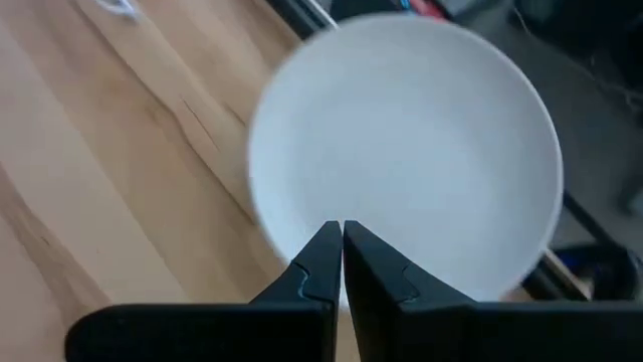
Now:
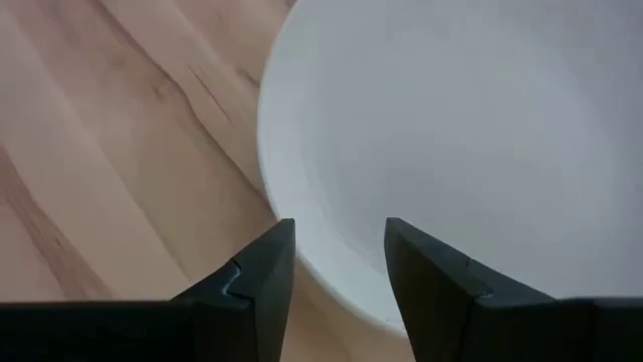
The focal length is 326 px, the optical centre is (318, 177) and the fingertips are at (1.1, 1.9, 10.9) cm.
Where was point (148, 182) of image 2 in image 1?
[140, 191]
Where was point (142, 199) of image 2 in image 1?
[133, 205]
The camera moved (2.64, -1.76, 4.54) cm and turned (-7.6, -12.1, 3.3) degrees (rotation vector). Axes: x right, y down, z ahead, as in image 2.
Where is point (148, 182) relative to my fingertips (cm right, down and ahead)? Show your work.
Same point in image 1: (140, 191)
Lens distortion: small
Corrected for the turn = (140, 191) rotated by (7.6, 12.1, -3.3) degrees = (221, 156)
Parallax in x = 221 − 148 = 73 px
Pixels from centre = 221 − 318 = -97 px
Depth = (focal length × move right − pixels from centre × move ahead) ÷ parallax = (326 × 2.64 − (-97) × 4.54) ÷ 73 = (860.64 − (-440.38)) ÷ 73 = 1301.02 ÷ 73 = 17.8 cm
Right of the camera = (x − centre x) × depth ÷ focal length = (148 − 318) × 17.8 ÷ 326 = -9.3 cm
Down from the camera = (y − centre y) × depth ÷ focal length = (182 − 177) × 17.8 ÷ 326 = 0.3 cm
From the fingertips = (right, down, depth) − fingertips = (-9.3, 0.3, 17.8) − (1.1, 1.9, 10.9) = (-10.4, -1.6, 6.9) cm
Between the fingers? no
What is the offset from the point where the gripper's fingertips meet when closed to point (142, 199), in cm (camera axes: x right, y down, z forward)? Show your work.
Same point in image 1: (133, 205)
Lens distortion: small
Corrected for the turn = (133, 205) rotated by (7.6, 12.1, -3.3) degrees = (216, 169)
Parallax in x = 216 − 142 = 74 px
Pixels from centre = 216 − 318 = -102 px
Depth = (focal length × move right − pixels from centre × move ahead) ÷ parallax = (326 × 2.64 − (-102) × 4.54) ÷ 74 = (860.64 − (-463.08)) ÷ 74 = 1323.72 ÷ 74 = 17.9 cm
Right of the camera = (x − centre x) × depth ÷ focal length = (142 − 318) × 17.9 ÷ 326 = -9.7 cm
Down from the camera = (y − centre y) × depth ÷ focal length = (199 − 177) × 17.9 ÷ 326 = 1.2 cm
From the fingertips = (right, down, depth) − fingertips = (-9.7, 1.2, 17.9) − (1.1, 1.9, 10.9) = (-10.8, -0.7, 7.0) cm
Between the fingers? no
